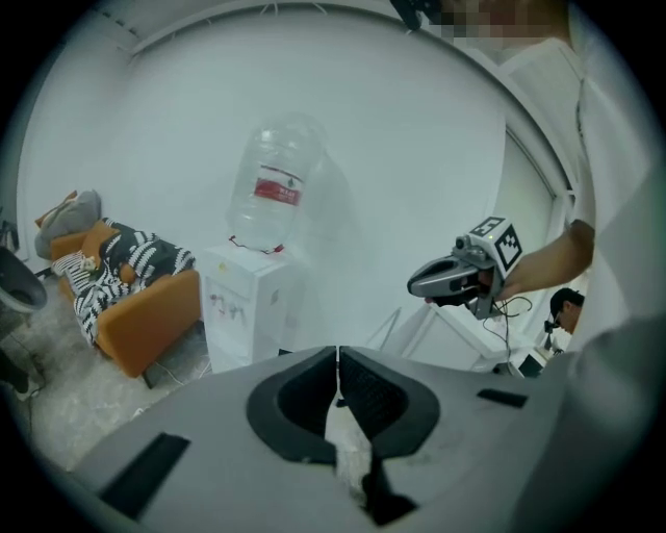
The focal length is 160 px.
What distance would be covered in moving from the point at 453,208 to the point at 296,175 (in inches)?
35.81

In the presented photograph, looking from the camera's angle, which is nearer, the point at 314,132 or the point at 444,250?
the point at 314,132

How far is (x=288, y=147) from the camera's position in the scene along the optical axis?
44.1 centimetres

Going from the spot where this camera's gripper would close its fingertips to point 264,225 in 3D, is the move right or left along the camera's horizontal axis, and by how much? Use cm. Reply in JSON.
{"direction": "left", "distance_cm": 24.9}

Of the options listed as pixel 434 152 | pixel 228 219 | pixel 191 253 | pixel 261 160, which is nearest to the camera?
pixel 261 160

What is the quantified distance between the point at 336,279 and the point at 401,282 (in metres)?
0.397

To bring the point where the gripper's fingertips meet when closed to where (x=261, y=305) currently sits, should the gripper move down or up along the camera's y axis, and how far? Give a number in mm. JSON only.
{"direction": "down", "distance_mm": 87}

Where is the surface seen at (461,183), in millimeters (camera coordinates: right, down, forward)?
(779, -509, 751)

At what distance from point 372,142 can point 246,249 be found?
0.808 metres

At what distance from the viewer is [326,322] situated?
3.209 ft

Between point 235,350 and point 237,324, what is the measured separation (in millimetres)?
159

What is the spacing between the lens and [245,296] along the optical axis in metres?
0.482

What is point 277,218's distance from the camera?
0.517 m

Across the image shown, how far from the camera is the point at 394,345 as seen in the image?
3.479ft

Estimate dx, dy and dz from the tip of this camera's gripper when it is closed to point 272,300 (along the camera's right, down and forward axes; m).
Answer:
(-0.256, 0.082, 0.470)

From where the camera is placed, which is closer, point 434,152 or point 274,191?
point 274,191

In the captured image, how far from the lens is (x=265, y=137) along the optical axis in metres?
0.401

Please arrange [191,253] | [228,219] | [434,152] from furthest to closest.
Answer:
[191,253] → [434,152] → [228,219]

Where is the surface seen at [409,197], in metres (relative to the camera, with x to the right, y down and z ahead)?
(0.406, -0.377, 0.777)

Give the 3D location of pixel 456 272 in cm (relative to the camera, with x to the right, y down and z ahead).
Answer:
(18.0, 1.0, 20.1)

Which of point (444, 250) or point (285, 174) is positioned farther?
point (444, 250)

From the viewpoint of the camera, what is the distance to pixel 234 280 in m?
0.478

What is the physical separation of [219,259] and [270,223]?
22.4cm

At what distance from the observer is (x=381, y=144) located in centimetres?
69.3

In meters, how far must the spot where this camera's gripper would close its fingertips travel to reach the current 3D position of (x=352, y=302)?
0.855

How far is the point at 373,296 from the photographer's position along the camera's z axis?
3.069ft

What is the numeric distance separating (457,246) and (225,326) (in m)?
0.794
